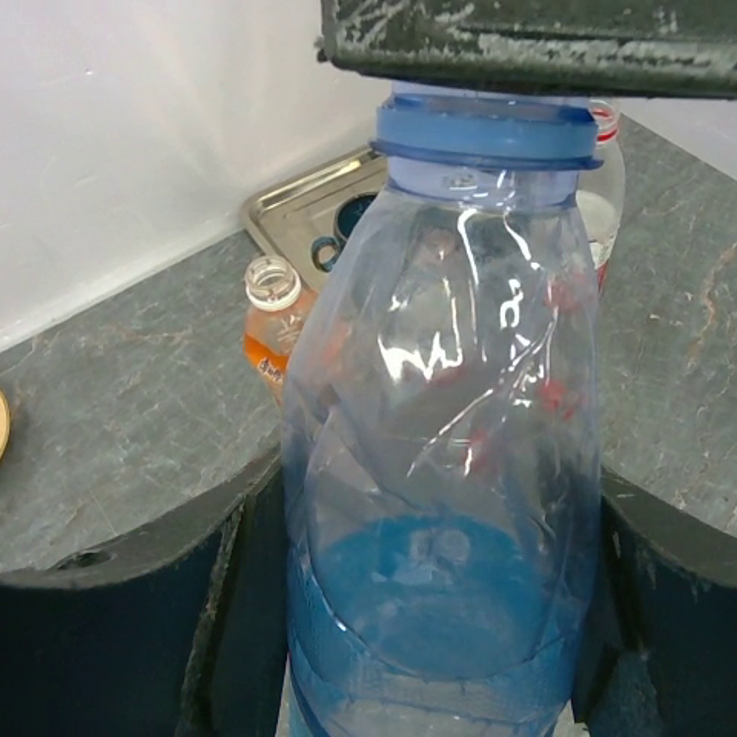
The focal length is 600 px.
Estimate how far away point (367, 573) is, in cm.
8.9
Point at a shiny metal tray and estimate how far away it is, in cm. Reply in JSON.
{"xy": [292, 214], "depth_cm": 69.3}
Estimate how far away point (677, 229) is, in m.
0.654
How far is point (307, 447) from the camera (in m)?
0.096
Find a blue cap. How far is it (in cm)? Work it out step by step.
Location: (424, 123)
Opposite edges: (378, 119), (594, 139)
Span in pixels = √((594 - 378)² + (139 - 119)²) = 217 px
Actual span ≈ 3.1 cm
Depth = focal length × actual span / span in pixels = 600 × 3.1 / 217 = 8.6 cm
